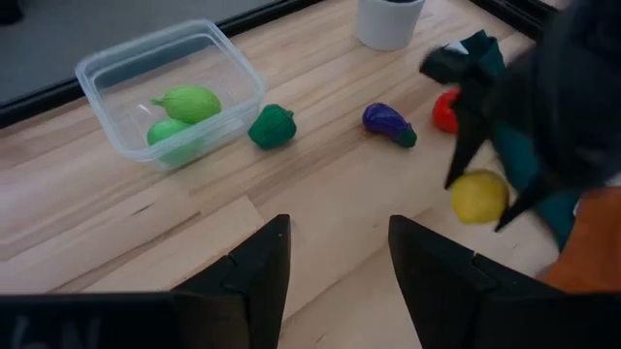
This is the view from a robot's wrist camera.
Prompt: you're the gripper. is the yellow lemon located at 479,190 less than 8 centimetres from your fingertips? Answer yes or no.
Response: No

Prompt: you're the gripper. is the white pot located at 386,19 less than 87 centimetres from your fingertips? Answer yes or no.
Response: Yes

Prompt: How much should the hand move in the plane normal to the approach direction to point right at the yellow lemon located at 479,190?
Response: Right by 11.8 centimetres and down by 3.6 centimetres

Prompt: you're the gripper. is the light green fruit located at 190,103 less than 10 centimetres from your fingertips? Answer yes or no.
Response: No

